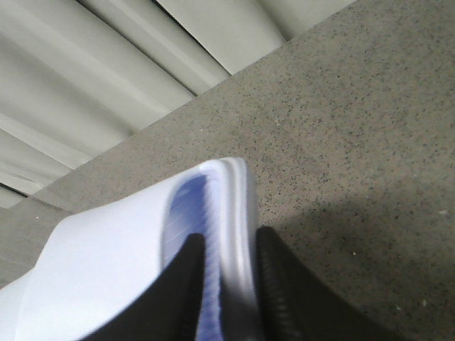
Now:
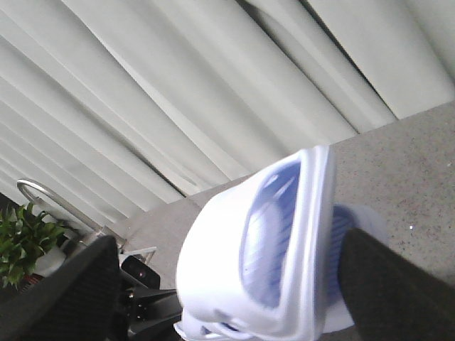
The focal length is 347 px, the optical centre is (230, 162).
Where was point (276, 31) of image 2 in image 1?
out of view
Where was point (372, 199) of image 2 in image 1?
hidden
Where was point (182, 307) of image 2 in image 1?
out of view
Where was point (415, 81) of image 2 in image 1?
[236, 29]
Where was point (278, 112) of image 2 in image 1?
[101, 81]
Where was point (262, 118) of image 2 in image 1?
[86, 91]
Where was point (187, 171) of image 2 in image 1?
[14, 168]
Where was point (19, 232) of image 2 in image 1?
out of view
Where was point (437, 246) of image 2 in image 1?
[268, 217]
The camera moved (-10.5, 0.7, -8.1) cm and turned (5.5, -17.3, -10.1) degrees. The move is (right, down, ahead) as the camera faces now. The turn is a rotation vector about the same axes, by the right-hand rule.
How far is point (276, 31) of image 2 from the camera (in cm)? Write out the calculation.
Match in image 1: out of view, so can't triangulate
Depth by eye ≈ 57.2 cm
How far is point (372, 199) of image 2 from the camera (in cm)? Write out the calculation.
Match in image 1: hidden, so can't triangulate
Depth by eye ≈ 50.3 cm
